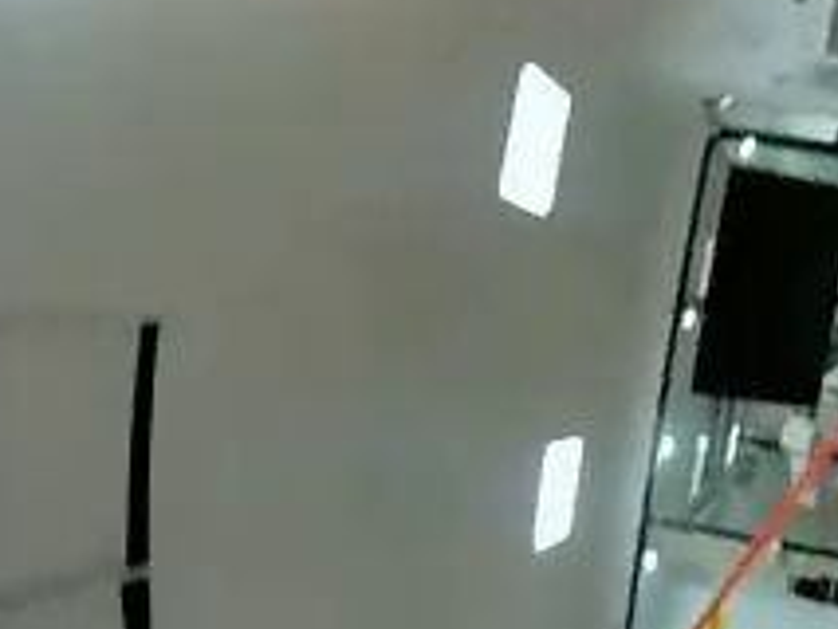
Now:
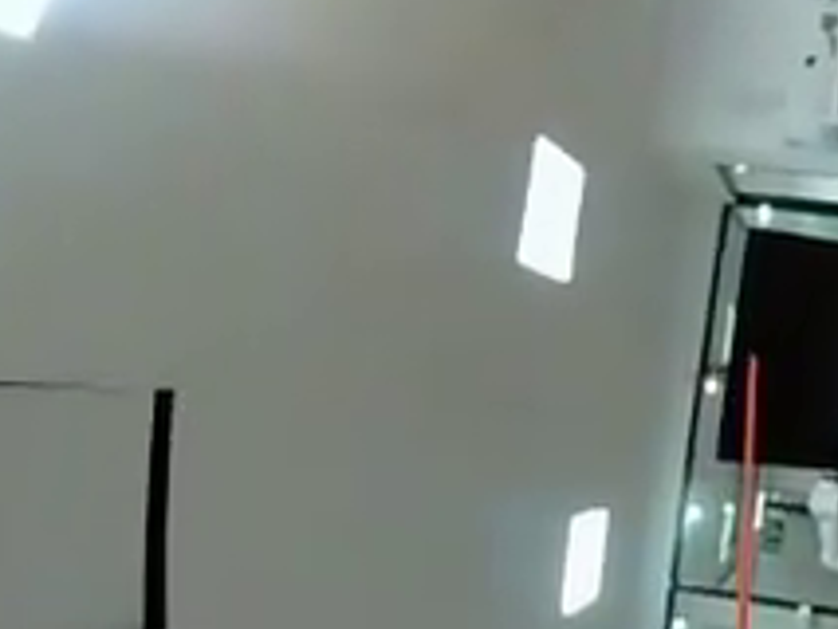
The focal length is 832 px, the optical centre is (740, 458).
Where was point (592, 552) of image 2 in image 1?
[565, 484]
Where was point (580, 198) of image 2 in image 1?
[564, 130]
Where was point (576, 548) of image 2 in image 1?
[549, 480]
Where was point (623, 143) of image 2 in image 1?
[609, 74]
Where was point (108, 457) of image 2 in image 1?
[94, 388]
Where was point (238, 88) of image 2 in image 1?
[227, 21]
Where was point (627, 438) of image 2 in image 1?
[602, 371]
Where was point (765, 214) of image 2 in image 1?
[748, 148]
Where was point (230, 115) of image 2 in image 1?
[219, 49]
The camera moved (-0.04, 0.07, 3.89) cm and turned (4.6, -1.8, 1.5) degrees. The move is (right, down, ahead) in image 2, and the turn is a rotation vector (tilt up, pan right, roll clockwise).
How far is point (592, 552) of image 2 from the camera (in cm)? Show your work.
Match in image 1: (565, 484)
Lens distortion: small
Corrected for the turn = (565, 484) rotated by (-4.6, 1.8, -1.5) degrees = (593, 555)
Shift in y = 555 - 552 = 3 px, too small to triangulate
Depth by eye ≈ 486.0 cm
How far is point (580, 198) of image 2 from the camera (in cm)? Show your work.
Match in image 1: (564, 130)
Lens distortion: too large to triangulate
Depth by eye ≈ 389.0 cm
